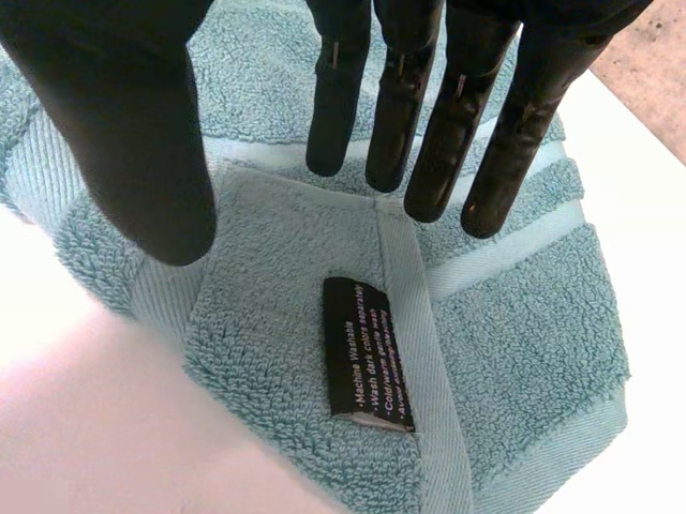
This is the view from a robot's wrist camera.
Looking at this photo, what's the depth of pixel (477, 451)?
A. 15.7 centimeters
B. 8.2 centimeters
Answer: A
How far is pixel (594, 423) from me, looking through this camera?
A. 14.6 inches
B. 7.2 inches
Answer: B
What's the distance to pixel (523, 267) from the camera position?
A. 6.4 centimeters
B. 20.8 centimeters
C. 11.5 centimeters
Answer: B
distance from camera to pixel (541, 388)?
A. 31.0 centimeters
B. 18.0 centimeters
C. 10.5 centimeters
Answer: B
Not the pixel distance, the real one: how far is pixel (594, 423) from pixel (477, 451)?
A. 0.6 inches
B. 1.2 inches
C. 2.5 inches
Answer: C
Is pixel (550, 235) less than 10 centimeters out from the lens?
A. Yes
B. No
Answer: B
